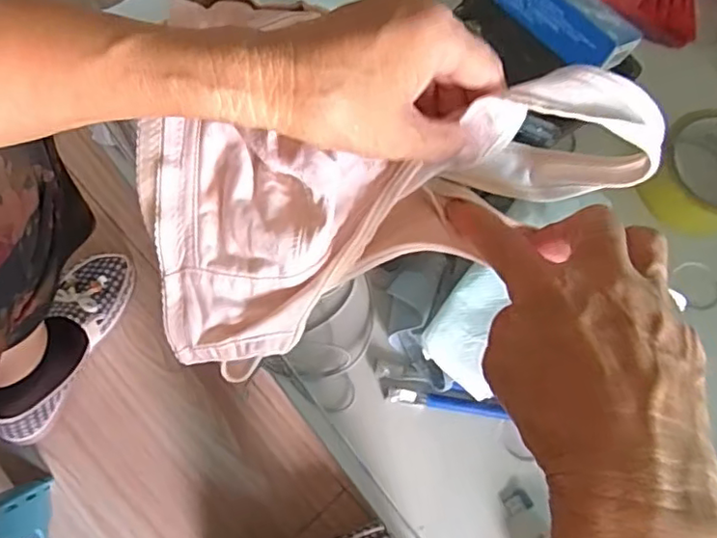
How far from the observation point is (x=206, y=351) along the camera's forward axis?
30.8 cm

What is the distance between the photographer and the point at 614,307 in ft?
0.841

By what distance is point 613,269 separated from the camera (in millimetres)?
270

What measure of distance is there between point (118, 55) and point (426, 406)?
34.9 cm

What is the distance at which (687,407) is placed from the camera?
0.242m

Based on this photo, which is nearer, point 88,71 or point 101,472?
point 88,71

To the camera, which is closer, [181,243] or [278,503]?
[181,243]

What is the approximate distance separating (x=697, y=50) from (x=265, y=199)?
0.523 metres

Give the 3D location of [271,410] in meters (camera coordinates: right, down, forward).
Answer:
(-0.107, 0.170, 0.727)

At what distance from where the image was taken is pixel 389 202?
0.320m

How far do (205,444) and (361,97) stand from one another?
0.564 meters

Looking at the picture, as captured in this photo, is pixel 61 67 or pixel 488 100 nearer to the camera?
pixel 61 67

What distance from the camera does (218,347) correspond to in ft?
0.991

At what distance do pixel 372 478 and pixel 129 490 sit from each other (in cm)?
35.5

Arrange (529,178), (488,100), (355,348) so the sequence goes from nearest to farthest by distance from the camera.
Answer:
1. (488,100)
2. (529,178)
3. (355,348)

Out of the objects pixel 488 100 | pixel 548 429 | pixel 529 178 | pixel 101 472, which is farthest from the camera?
pixel 101 472

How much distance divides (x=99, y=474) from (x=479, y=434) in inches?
17.84

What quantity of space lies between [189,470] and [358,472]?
0.303 meters

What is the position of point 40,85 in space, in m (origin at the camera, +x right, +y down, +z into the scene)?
(-0.140, -0.081, 0.247)

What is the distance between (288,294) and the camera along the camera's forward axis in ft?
0.998

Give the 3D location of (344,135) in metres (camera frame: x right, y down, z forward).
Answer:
(-0.007, -0.060, 0.272)

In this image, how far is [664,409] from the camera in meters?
0.232

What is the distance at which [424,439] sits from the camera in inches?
19.02
